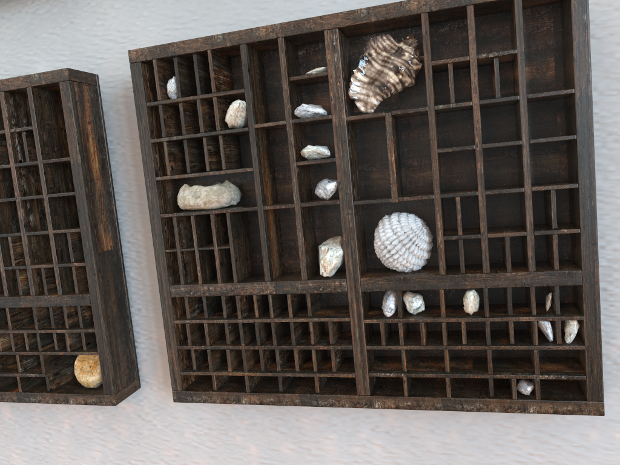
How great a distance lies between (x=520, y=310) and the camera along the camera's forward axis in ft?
1.79

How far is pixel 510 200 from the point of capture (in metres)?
0.56

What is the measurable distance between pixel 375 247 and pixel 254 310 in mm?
155

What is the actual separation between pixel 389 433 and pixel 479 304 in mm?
204

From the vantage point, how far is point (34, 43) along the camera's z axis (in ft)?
2.39

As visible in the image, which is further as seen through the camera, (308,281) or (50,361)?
(50,361)

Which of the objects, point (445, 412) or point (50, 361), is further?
point (50, 361)

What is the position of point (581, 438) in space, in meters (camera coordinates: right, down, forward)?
(0.29, 0.22, 0.58)

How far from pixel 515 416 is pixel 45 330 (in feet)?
1.89

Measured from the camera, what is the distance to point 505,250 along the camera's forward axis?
53 cm

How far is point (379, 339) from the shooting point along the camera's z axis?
587mm

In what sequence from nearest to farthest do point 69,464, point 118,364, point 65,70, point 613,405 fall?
point 613,405 → point 65,70 → point 118,364 → point 69,464

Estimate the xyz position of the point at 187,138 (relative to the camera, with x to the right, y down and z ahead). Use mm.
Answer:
(-136, -101, 595)

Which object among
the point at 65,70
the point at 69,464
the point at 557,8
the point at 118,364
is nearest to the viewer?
the point at 557,8

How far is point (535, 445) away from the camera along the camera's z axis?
59 cm

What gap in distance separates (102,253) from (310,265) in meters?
0.27

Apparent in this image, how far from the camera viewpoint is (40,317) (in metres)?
0.69

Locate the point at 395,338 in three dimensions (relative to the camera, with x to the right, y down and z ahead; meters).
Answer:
(0.09, 0.12, 0.59)

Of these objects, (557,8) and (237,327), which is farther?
(237,327)

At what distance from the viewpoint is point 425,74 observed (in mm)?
519

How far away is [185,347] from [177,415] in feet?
0.45

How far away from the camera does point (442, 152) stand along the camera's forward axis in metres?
0.52

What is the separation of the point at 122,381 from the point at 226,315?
186 millimetres
